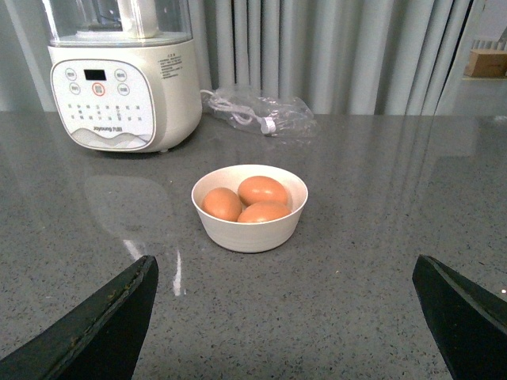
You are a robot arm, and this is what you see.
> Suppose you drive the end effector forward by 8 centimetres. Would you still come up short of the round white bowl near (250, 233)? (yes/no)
Yes
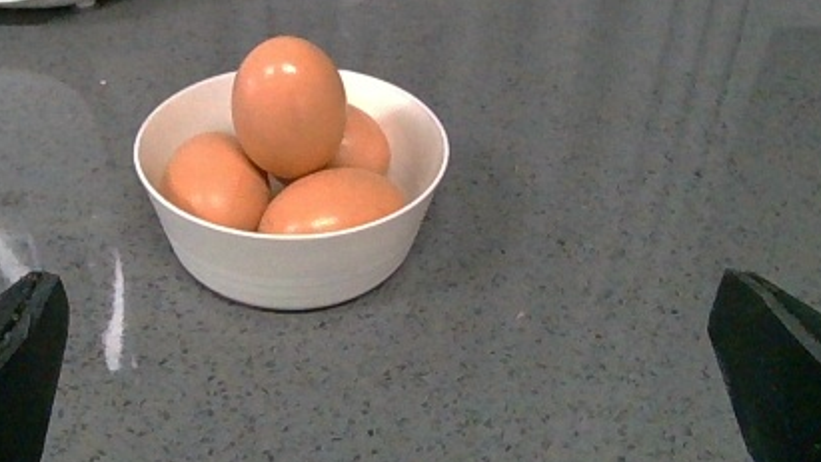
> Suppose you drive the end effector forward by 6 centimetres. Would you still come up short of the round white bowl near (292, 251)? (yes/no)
Yes
